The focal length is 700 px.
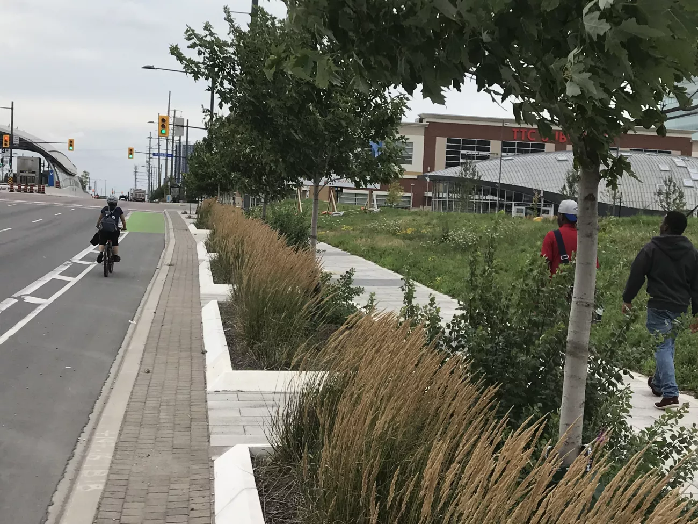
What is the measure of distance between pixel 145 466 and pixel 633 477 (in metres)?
3.07

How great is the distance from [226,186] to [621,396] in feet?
96.1

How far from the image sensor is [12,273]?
14.7 m

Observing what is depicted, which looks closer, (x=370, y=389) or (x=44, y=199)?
(x=370, y=389)

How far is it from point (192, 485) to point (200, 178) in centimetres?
3372

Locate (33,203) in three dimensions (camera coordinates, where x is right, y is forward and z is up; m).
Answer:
(-22.81, 50.84, 4.19)

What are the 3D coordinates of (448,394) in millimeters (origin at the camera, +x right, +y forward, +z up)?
(486, 3457, -651)

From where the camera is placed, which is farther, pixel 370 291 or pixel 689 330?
pixel 370 291

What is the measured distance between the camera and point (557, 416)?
3.61 meters

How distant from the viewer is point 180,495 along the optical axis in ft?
14.1

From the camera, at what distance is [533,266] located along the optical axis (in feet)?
15.4

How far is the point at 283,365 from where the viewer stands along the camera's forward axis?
700 cm

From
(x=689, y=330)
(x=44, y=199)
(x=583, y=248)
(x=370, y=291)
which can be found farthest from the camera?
(x=44, y=199)

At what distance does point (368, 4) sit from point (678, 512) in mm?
2098

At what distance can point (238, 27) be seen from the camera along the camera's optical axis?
421 inches

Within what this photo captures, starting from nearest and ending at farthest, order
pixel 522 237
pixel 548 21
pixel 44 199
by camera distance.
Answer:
1. pixel 548 21
2. pixel 522 237
3. pixel 44 199

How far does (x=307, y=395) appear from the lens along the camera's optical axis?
14.2 ft

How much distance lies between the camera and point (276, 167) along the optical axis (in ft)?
34.7

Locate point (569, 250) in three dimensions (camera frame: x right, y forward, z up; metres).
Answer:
(1.94, 6.21, 0.10)

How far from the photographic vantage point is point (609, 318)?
1001cm

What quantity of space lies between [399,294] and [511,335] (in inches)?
332

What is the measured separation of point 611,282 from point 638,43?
8.01 feet

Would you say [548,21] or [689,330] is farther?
[689,330]
